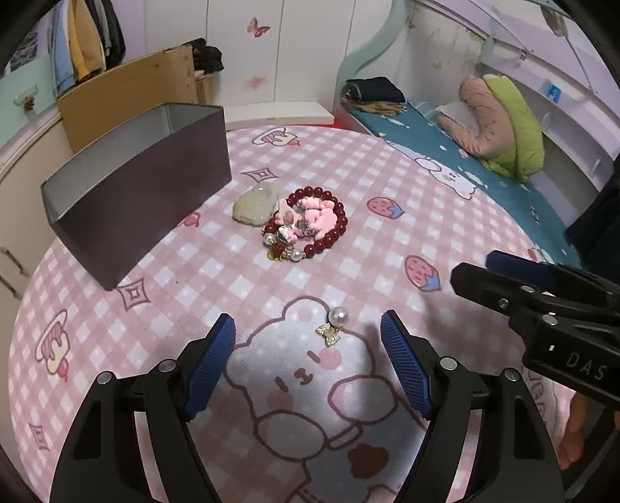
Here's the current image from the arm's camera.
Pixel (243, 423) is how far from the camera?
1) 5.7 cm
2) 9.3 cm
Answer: 2
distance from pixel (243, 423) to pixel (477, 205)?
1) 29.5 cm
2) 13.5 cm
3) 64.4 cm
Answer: 1
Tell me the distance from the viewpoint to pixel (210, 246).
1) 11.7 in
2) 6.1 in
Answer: 2
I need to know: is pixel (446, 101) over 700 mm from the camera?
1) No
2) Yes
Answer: 2
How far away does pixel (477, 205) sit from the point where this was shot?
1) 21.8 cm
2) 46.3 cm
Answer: 1
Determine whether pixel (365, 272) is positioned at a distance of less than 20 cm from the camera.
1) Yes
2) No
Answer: 1
